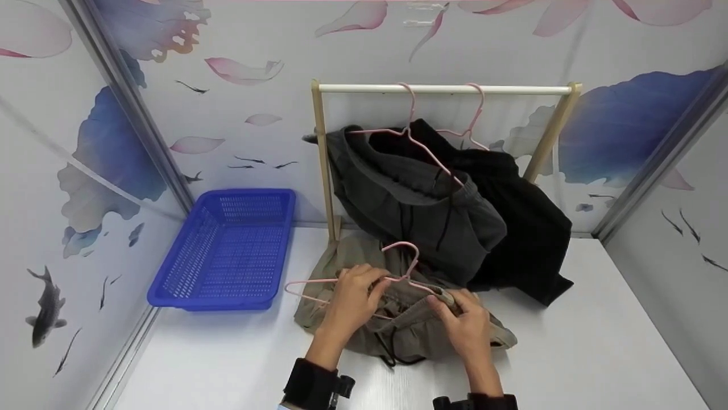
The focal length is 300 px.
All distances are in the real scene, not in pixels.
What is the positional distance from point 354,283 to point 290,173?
1.433 ft

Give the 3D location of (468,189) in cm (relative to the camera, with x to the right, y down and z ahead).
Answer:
(19.0, -2.5, 52.5)

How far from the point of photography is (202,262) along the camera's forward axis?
78.7cm

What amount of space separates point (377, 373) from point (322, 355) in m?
0.223

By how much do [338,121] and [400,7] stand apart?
0.259 metres

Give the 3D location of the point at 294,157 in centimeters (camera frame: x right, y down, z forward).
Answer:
(-16.8, -12.1, 78.6)

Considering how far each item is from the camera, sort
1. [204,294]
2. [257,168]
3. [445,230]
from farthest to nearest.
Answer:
[257,168], [204,294], [445,230]

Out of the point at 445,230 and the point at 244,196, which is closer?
the point at 445,230

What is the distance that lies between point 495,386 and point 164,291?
65.6 cm

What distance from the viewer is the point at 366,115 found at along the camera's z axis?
688 mm

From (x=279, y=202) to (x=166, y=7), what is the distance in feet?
1.613

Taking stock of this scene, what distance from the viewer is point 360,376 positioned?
0.610 m

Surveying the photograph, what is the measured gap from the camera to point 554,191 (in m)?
0.803

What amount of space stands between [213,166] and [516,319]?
849mm

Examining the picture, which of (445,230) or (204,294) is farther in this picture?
(204,294)

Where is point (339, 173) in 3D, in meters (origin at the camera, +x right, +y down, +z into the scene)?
(-0.047, -0.075, 0.749)

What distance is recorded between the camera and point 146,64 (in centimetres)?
63.8

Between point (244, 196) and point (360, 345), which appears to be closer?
point (360, 345)

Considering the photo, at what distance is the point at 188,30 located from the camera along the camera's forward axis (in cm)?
58.6

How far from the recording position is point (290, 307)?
0.708 metres

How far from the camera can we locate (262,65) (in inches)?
24.81

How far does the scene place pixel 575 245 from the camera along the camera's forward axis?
83.9cm

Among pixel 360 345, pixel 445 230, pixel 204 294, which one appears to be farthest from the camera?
pixel 204 294
